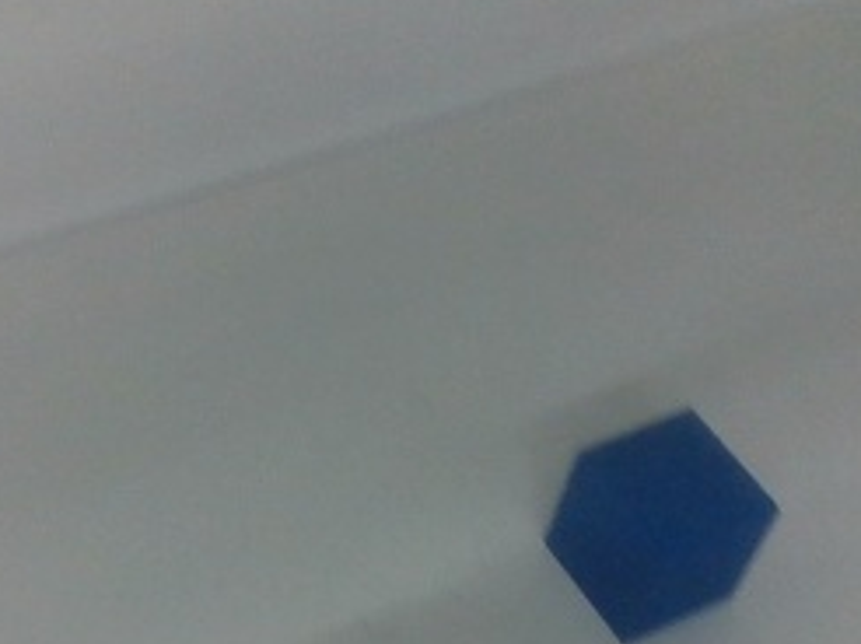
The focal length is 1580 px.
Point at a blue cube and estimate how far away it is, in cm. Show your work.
Position in the image: (666, 512)
Edges: (579, 581), (735, 463)
Apparent size = sqrt((735 - 579)**2 + (581 - 463)**2) = 196 px
Real size ~ 7.1 cm
Depth = focal length * real size / apparent size = 1580 * 7.1 / 196 = 57.2 cm
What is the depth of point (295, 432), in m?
0.62
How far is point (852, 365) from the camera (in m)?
0.67
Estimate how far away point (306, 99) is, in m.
0.69
